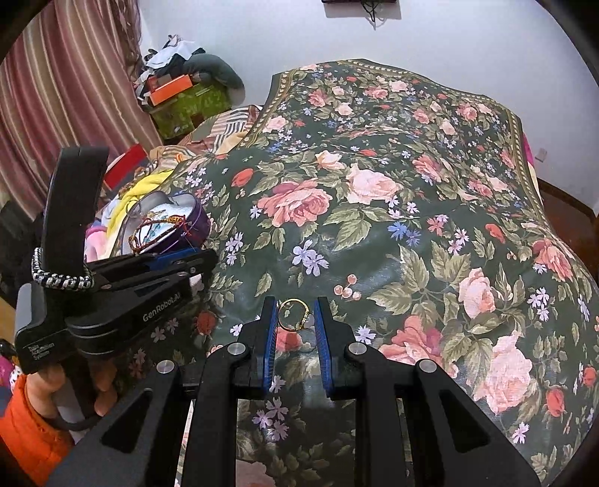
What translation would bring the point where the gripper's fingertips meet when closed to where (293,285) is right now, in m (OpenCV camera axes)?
(0.000, -0.009, 0.039)

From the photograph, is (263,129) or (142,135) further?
(142,135)

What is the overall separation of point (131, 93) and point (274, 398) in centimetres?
198.8

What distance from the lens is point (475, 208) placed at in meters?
0.174

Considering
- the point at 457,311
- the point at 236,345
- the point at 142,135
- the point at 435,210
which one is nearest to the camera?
the point at 236,345

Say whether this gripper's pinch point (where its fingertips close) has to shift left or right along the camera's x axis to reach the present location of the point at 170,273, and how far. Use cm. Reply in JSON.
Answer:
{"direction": "left", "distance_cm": 7.5}

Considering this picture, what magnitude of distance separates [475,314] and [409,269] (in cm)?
6.3

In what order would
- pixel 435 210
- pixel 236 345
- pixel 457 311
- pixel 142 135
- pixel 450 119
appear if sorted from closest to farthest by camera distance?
pixel 236 345, pixel 457 311, pixel 435 210, pixel 450 119, pixel 142 135

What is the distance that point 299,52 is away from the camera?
3.403 feet

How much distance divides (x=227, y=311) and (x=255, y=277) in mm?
36

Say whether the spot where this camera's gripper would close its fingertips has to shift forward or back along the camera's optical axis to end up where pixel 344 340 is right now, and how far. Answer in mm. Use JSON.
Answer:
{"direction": "back", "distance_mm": 45}

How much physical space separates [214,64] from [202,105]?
305mm

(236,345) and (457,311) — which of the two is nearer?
(236,345)

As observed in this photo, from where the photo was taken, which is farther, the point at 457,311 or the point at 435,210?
the point at 435,210

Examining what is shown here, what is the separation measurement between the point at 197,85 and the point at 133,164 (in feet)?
2.367

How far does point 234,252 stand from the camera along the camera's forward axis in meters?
0.201

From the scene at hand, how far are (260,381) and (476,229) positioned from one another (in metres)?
0.189

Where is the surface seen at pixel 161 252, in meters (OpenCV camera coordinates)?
(-0.117, 0.004, 0.185)

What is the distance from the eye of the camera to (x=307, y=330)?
0.157 metres

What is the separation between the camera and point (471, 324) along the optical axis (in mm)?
118

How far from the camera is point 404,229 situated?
0.158m

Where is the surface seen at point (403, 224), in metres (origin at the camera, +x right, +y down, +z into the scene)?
(0.084, -0.017, 0.159)

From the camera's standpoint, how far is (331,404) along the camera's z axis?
0.120 metres

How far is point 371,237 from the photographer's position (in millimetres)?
161

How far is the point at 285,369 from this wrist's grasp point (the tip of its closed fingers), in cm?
4.7

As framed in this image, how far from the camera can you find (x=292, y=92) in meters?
0.486

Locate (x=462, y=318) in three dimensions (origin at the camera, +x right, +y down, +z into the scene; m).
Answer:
(0.119, 0.049, 0.123)
